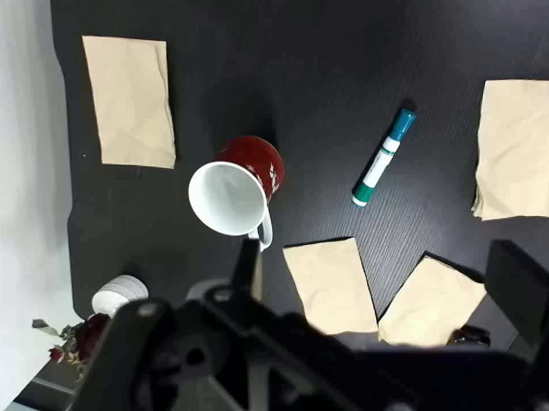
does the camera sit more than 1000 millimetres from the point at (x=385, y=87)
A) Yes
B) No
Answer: B)
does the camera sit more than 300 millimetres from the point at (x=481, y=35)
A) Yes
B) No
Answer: A)
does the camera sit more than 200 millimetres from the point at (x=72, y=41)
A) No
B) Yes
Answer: B)
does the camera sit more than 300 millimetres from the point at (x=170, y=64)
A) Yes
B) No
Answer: A)
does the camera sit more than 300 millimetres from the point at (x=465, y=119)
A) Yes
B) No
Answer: A)
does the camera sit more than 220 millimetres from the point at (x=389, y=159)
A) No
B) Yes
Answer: B)
